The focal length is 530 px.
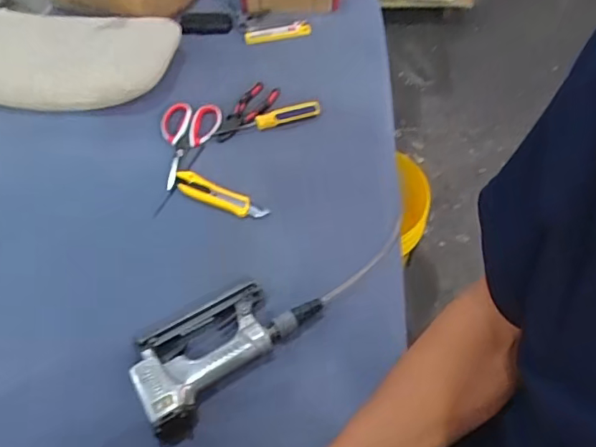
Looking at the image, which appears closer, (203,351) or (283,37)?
(203,351)

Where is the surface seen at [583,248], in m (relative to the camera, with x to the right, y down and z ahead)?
(0.138, 0.012, 0.253)

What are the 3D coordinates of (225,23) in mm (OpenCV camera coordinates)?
(-152, -421, 1103)

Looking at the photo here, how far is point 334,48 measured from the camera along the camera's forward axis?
1.001 metres

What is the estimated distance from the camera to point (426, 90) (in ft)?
6.435

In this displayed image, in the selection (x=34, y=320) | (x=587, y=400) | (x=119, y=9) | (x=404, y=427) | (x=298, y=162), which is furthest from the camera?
(x=119, y=9)

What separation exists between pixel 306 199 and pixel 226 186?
0.457ft

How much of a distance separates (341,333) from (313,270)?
24.1 centimetres

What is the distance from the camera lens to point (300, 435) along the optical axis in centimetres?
63.4

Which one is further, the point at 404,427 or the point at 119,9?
the point at 119,9

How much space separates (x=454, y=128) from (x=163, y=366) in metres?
1.491

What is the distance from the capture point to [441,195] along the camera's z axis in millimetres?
1725

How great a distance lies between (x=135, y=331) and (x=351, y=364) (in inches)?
14.17

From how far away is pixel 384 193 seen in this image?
36.74 inches

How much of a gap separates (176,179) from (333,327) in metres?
0.359

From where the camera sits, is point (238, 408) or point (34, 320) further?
point (34, 320)

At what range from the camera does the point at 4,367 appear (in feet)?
2.490

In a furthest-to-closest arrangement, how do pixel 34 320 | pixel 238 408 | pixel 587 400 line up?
pixel 34 320 → pixel 238 408 → pixel 587 400

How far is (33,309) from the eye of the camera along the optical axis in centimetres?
76.9

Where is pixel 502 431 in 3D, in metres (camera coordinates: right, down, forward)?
(0.155, 0.157, 0.399)

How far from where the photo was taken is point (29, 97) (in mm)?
1009

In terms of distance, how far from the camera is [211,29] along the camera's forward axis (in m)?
1.094

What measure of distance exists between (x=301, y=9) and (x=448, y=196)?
85.4 centimetres
